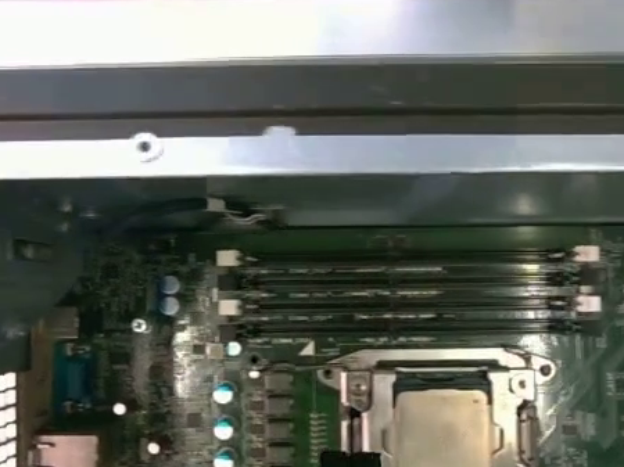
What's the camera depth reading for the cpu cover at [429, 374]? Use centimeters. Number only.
23.0

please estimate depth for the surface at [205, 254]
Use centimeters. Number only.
24.1

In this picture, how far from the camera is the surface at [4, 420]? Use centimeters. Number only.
19.1

